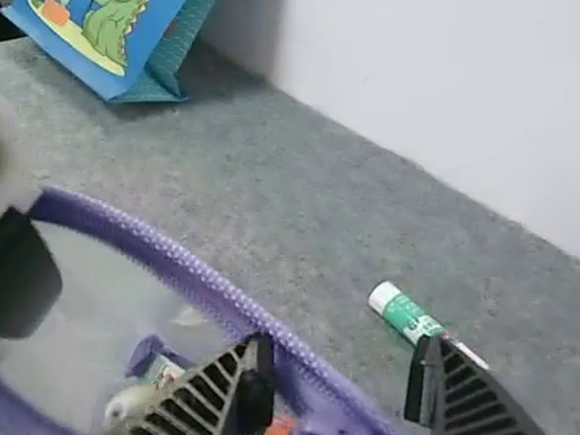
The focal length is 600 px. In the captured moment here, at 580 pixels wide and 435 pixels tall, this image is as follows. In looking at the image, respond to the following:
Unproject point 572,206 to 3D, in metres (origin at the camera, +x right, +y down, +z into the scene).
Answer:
(0.202, -0.008, 0.425)

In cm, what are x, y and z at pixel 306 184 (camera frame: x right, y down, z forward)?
(1.3, -2.4, 45.0)

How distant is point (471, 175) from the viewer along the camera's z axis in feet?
1.559

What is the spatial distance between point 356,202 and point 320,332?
0.127 metres

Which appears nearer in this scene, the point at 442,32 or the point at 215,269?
the point at 215,269

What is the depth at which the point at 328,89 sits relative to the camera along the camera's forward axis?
21.54 inches

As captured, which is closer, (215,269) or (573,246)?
(215,269)

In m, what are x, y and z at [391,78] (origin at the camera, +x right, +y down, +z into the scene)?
(0.083, -0.114, 0.495)

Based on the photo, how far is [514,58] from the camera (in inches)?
16.39

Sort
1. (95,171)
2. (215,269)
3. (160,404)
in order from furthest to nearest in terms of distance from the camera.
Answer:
(95,171) → (215,269) → (160,404)

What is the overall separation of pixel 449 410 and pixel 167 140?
40.2 cm

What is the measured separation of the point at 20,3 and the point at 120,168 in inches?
8.90

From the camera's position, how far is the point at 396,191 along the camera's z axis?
457mm

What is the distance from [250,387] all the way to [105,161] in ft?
1.171

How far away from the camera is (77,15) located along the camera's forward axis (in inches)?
20.55

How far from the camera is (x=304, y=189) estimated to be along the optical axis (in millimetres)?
445

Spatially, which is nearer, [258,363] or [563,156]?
[258,363]

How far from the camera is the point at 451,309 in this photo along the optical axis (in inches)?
14.51

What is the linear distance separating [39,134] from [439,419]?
425 mm

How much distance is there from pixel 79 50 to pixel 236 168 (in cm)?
17.6

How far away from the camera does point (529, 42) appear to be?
405 mm

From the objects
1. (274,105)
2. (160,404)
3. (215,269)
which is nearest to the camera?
(160,404)

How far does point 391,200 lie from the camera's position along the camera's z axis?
447mm
